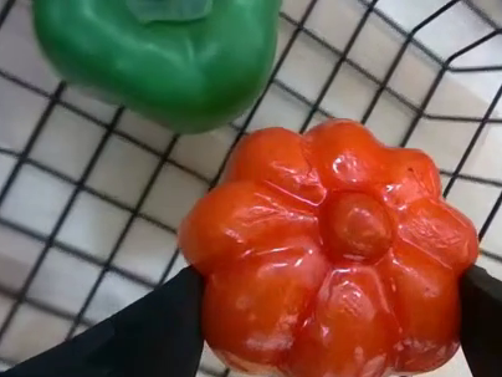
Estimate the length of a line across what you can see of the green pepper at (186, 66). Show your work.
Actual span ≈ 6.5 cm
Endpoints: (52, 66), (273, 66)
Span in the image = 273 - 52 = 221 px
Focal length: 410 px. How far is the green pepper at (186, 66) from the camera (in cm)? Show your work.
Distance from the camera = focal length × actual span / span in the image = 410 × 6.5 / 221 = 12.1 cm
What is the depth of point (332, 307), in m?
0.092
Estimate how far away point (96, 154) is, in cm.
18.0
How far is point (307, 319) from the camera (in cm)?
9.3
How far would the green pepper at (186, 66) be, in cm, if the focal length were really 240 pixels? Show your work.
Distance from the camera = focal length × actual span / span in the image = 240 × 6.5 / 221 = 7.1 cm
